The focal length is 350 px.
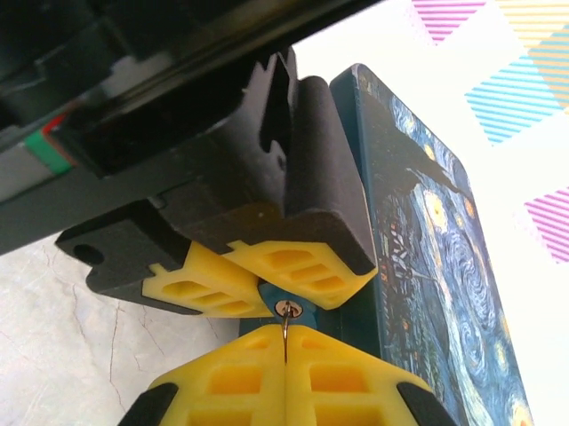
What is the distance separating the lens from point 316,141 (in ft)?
0.233

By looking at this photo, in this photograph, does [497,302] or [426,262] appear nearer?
[426,262]

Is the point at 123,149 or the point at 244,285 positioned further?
the point at 244,285

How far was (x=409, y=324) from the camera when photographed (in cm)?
11.7

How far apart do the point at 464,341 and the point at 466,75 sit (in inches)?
18.32

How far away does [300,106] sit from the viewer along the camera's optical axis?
0.081 meters

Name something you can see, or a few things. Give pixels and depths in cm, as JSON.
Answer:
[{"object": "little blue-green padlock", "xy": [286, 307], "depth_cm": 10.1}, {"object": "tiny key", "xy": [284, 333], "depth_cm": 8.6}]

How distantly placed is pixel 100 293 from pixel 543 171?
52.9 centimetres

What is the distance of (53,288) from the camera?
14.9cm

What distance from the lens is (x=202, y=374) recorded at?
0.067 m

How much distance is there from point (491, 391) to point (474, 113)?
44.4 centimetres

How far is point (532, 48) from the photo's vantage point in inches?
16.97

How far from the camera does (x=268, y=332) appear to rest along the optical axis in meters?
0.086

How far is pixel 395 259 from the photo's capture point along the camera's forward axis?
0.405 ft

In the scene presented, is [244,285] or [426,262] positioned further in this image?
[426,262]

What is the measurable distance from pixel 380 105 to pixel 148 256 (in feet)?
0.433

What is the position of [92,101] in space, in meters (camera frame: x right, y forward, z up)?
(-0.025, 0.046, 0.015)

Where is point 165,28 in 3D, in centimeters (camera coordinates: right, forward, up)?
(-1.3, 3.9, 2.1)
